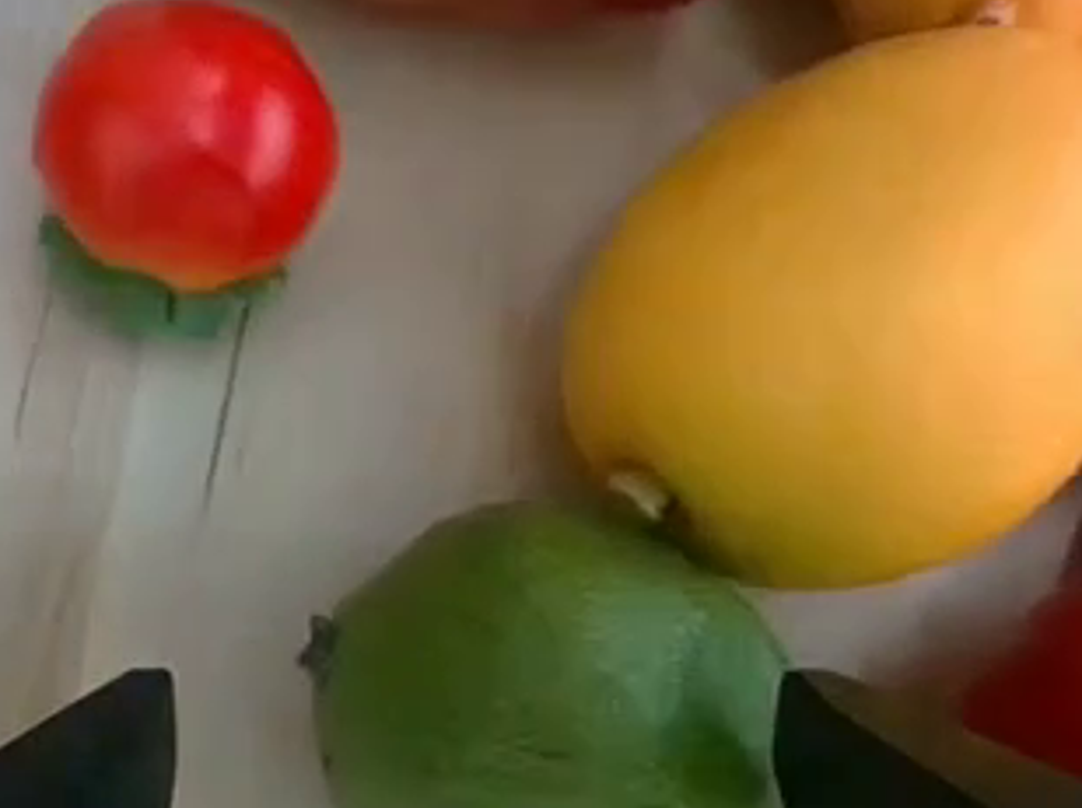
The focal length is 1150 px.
Suppose this photo were printed on window glass so it reads correctly from indoors. Seen from indoors, is the orange fruit near column 880, row 288 to the right or left of the red tomato near column 187, row 138? -> right
If this photo is mirrored horizontally, which side of the red tomato near column 187, row 138 will the green fruit near column 548, row 669 be on, left or right? -> left
To slide the green fruit near column 548, row 669 away from the orange fruit near column 880, row 288, which way do I push it, right or left, from the camera's view? -> left
